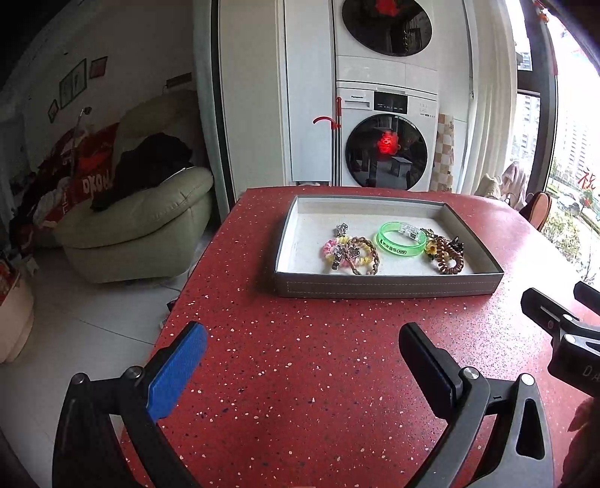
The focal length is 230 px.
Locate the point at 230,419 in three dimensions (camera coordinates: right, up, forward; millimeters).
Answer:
(-58, -131, 146)

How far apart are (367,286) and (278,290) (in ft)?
0.310

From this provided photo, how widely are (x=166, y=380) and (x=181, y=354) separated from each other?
0.052ft

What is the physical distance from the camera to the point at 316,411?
0.151 m

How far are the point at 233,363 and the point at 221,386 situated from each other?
0.025 meters

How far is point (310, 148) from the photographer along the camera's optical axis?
120.4 centimetres

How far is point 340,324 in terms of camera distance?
0.725 ft

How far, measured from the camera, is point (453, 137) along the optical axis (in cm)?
107.1

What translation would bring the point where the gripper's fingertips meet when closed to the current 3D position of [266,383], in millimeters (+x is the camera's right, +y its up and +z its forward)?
(-30, -73, 44)

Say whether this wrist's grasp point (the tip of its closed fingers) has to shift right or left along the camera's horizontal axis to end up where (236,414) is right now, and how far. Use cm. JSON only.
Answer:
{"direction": "left", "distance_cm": 5.3}

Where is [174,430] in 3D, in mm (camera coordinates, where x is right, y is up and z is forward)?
(-107, -146, 131)

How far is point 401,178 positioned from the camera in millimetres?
1231

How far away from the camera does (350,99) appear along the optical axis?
985 millimetres

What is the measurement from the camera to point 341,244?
1.016ft

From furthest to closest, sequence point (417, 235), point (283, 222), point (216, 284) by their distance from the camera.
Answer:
point (283, 222) > point (417, 235) > point (216, 284)

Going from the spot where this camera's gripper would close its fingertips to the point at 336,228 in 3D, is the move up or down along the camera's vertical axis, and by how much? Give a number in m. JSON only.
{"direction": "up", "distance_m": 0.077}

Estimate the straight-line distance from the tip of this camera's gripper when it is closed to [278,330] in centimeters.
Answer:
9.9

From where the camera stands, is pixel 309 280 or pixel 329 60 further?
pixel 329 60

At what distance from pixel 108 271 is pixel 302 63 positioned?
1.460m

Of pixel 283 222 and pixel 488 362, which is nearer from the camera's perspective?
pixel 488 362

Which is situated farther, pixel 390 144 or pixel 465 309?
pixel 390 144

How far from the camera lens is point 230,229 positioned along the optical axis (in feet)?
1.265

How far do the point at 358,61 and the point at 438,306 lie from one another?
4.051 feet

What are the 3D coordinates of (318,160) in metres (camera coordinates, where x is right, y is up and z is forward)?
(0.090, 0.547, 1.246)

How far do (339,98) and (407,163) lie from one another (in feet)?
1.869

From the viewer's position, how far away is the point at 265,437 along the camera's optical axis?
135 mm

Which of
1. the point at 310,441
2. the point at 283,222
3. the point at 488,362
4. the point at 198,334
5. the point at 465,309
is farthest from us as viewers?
the point at 283,222
